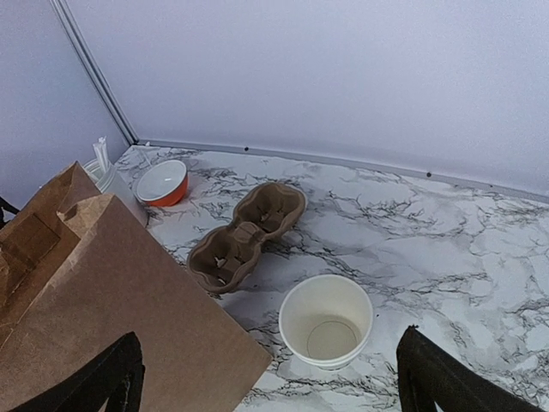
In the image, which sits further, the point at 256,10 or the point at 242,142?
the point at 242,142

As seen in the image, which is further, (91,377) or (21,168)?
(21,168)

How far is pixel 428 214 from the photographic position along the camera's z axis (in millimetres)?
443

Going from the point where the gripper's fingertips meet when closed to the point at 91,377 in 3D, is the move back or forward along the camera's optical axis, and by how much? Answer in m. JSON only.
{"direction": "back", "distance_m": 0.032}

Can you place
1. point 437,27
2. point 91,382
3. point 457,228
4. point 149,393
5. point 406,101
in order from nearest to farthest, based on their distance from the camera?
point 91,382 < point 149,393 < point 437,27 < point 457,228 < point 406,101

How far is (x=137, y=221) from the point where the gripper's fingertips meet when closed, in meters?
0.105

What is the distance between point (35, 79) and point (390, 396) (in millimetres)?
979

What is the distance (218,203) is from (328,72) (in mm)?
321

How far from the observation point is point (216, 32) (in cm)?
49.6

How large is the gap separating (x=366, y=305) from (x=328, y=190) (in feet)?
0.985

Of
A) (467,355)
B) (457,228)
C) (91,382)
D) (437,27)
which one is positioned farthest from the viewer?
(457,228)

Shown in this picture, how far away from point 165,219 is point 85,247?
0.469 metres

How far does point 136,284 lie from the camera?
0.159 meters

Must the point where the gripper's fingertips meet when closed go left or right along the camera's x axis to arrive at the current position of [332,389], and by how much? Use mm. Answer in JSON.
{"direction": "right", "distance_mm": 79}

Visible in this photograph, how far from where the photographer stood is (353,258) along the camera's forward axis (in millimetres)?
427

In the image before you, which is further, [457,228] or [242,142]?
[242,142]

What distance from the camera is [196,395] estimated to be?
0.238 m

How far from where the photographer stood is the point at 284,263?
0.451 m

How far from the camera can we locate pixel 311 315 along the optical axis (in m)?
0.322

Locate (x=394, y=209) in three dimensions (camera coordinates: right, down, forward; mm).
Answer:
(213, 11, 467)

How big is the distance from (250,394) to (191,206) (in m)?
0.380

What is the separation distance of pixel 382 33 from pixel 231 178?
40.5cm

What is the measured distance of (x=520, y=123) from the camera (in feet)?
1.149

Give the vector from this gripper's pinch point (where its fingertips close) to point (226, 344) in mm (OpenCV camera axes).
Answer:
(-40, 82, 164)

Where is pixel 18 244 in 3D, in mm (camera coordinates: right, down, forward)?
(-199, 33, 177)

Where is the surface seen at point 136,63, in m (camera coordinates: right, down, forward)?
(-0.330, -0.351, 0.641)

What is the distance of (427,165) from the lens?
512 mm
